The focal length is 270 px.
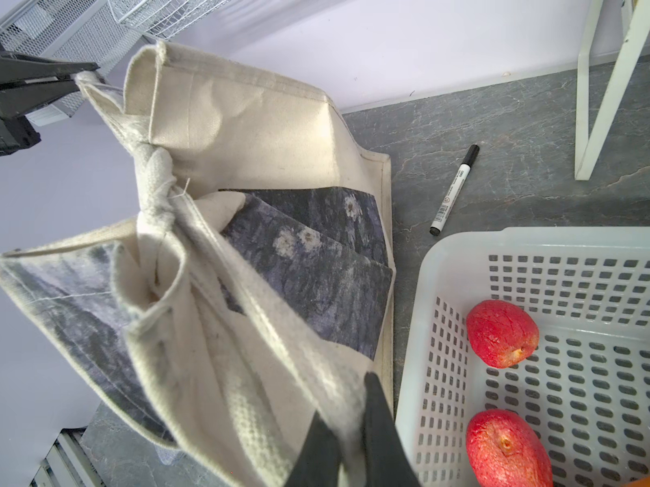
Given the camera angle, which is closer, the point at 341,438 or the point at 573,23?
the point at 341,438

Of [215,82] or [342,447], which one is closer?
[342,447]

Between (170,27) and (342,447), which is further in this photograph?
(170,27)

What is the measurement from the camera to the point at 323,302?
224mm

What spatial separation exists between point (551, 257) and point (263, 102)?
9.81 inches

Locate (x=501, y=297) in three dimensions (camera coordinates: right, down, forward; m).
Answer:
(0.167, 0.048, 0.244)

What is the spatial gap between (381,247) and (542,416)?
199 millimetres

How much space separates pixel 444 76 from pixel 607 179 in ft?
0.985

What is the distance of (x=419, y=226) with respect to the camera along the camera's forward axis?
36.5 cm

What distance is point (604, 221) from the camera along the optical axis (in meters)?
0.253

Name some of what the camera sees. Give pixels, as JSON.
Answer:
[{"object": "knot", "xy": [154, 186]}]

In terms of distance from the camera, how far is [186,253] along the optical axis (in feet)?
0.363

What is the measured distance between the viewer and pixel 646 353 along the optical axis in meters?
0.199

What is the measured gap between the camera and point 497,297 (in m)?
0.248

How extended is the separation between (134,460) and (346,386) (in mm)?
554

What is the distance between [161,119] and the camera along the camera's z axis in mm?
181

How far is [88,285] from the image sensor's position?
12.1 cm

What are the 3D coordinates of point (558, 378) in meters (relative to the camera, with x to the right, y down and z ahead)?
(0.202, 0.110, 0.221)
